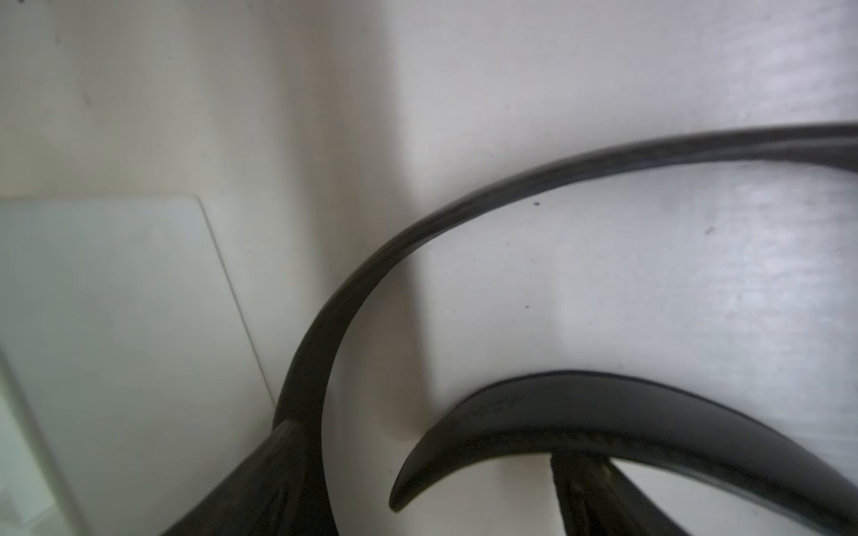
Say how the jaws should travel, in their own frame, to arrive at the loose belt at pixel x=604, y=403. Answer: 5.3 cm right, then 1.3 cm up, then 0.1 cm forward
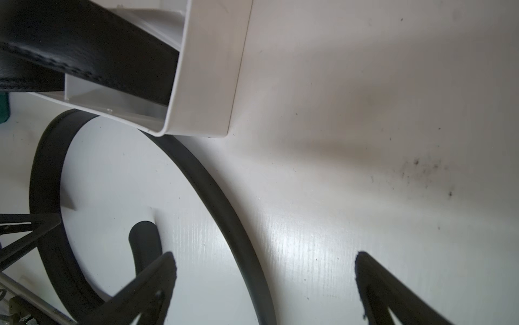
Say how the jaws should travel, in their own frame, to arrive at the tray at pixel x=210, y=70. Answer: 4.2 cm left, then 8.3 cm up, then 10.0 cm forward
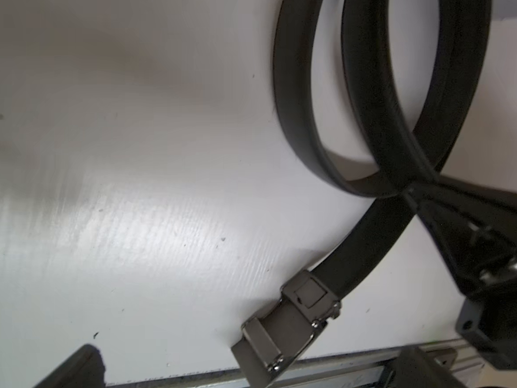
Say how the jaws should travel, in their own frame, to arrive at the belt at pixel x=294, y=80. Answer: 2.4 cm right, then 6.6 cm up, then 10.8 cm forward
